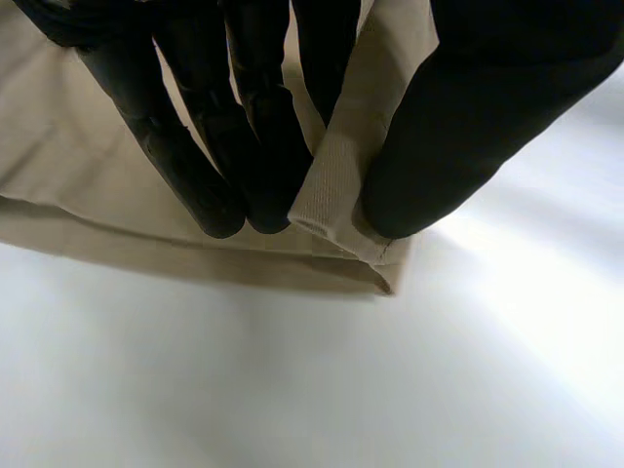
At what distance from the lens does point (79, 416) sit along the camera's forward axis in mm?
157

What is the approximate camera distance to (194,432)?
154 mm

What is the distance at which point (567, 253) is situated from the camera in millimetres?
174

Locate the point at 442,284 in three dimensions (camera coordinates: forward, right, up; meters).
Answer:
(0.171, 0.058, -0.021)

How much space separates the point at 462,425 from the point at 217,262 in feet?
0.41

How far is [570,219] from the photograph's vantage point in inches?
7.04

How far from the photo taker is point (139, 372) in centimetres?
16.3

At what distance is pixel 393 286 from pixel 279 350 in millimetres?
57

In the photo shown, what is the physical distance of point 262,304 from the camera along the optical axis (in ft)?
0.56

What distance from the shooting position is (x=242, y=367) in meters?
0.16

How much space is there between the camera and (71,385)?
0.16m

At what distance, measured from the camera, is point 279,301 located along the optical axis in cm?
17.1

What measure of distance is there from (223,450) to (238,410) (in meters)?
0.02

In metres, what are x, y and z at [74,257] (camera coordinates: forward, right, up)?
(0.180, -0.113, -0.010)

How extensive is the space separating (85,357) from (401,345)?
5.39 inches

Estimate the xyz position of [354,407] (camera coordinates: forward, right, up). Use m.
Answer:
(0.155, 0.017, -0.069)

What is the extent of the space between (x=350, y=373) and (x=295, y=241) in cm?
6.3

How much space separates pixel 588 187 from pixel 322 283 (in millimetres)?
137
